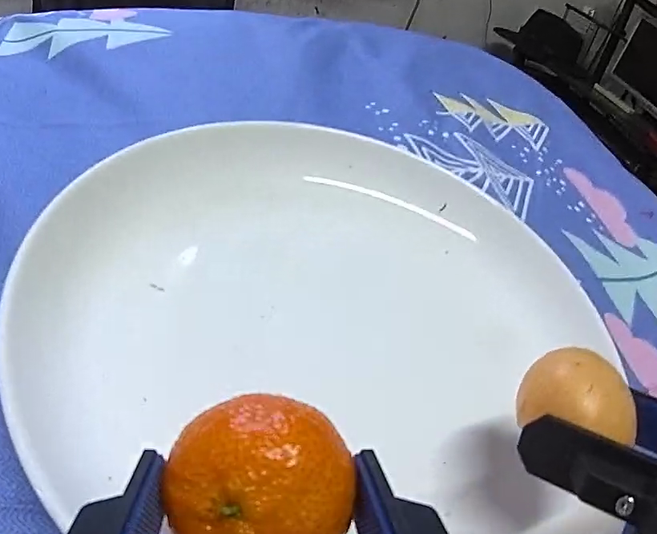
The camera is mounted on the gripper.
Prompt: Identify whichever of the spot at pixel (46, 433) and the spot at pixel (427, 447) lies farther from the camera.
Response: spot at pixel (427, 447)

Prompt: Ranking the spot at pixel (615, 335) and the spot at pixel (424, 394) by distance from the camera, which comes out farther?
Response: spot at pixel (615, 335)

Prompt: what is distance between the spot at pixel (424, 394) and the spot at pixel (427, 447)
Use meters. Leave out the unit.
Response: 0.025

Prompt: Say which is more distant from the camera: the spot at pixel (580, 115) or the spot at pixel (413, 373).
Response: spot at pixel (580, 115)

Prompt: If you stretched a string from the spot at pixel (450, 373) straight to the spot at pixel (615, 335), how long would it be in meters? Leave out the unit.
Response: 0.146

